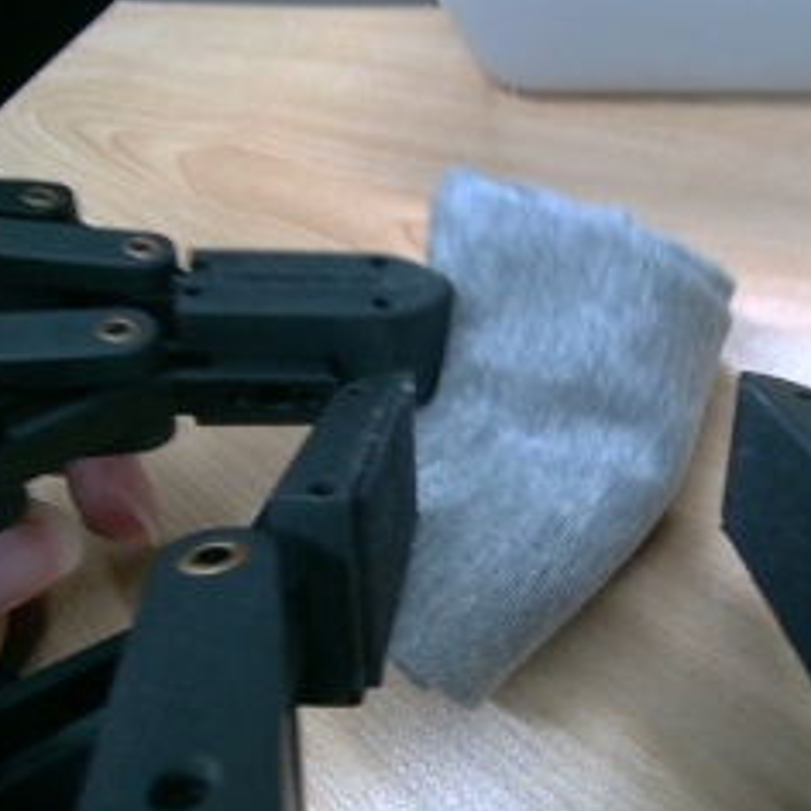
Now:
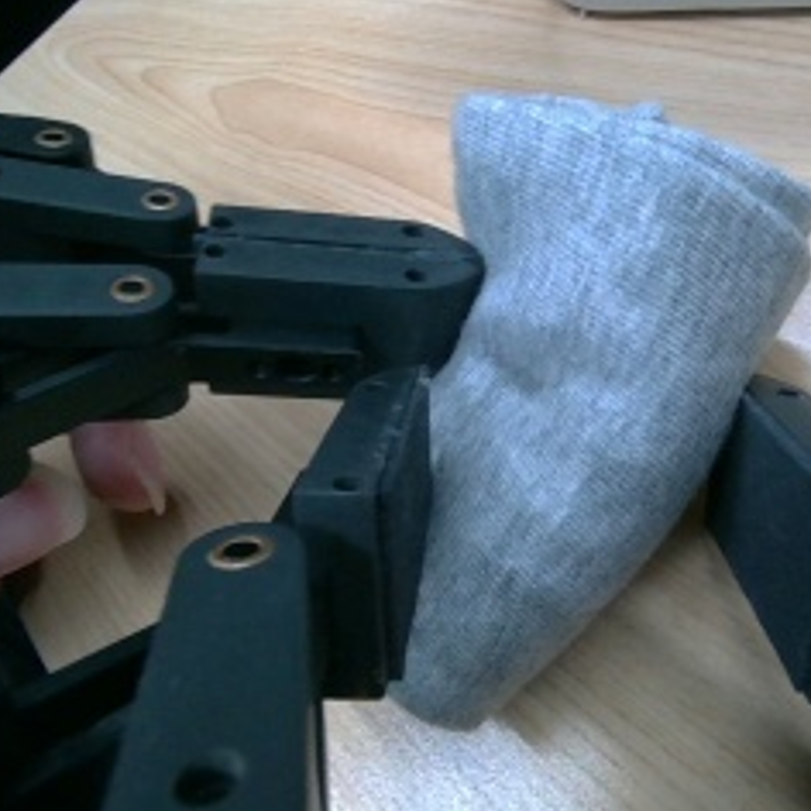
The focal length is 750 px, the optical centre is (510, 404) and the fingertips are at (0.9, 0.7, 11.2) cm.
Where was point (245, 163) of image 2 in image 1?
[211, 226]
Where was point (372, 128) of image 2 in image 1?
[329, 195]
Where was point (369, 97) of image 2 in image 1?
[325, 166]
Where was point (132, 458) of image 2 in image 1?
[126, 494]
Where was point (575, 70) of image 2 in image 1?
[508, 143]
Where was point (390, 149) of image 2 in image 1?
[345, 215]
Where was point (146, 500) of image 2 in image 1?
[142, 533]
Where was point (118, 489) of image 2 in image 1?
[115, 524]
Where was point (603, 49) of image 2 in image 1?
[532, 125]
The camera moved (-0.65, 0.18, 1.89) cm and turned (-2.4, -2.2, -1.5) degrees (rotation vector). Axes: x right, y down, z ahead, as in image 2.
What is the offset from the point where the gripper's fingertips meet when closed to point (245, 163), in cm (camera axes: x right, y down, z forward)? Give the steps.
Match in image 1: (211, 226)
Lens distortion: small
With the camera's turn undone = (211, 226) rotated by (2.4, 2.2, 1.5) degrees = (246, 188)
Disparity in y = 188 − 163 = 25 px
Pixels from centre = 188 − 404 = -216 px
Depth = (focal length × move down − pixels from centre × move ahead) / disparity = (750 × 0.18 − (-216) × 1.89) / 25 = (135 − (-408.24)) / 25 = 543.24 / 25 = 21.7 cm
Right of the camera = (x − centre x) × depth / focal length = (245 − 510) × 21.7 / 750 = -7.7 cm
Down from the camera = (y − centre y) × depth / focal length = (163 − 404) × 21.7 / 750 = -7.0 cm
From the fingertips = (right, down, depth) − fingertips = (-7.7, -7.0, 21.7) − (0.9, 0.7, 11.2) = (-8.6, -7.7, 10.5) cm
Between the fingers? no
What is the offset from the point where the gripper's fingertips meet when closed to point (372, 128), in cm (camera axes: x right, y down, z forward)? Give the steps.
Match in image 1: (329, 195)
Lens distortion: small
With the camera's turn undone = (329, 195) rotated by (2.4, 2.2, 1.5) degrees = (363, 158)
Disparity in y = 158 − 128 = 30 px
Pixels from centre = 158 − 404 = -246 px
Depth = (focal length × move down − pixels from centre × move ahead) / disparity = (750 × 0.18 − (-246) × 1.89) / 30 = (135 − (-464.94)) / 30 = 599.94 / 30 = 20.0 cm
Right of the camera = (x − centre x) × depth / focal length = (372 − 510) × 20.0 / 750 = -3.7 cm
Down from the camera = (y − centre y) × depth / focal length = (128 − 404) × 20.0 / 750 = -7.4 cm
From the fingertips = (right, down, depth) − fingertips = (-3.7, -7.4, 20.0) − (0.9, 0.7, 11.2) = (-4.6, -8.1, 8.8) cm
Between the fingers? no
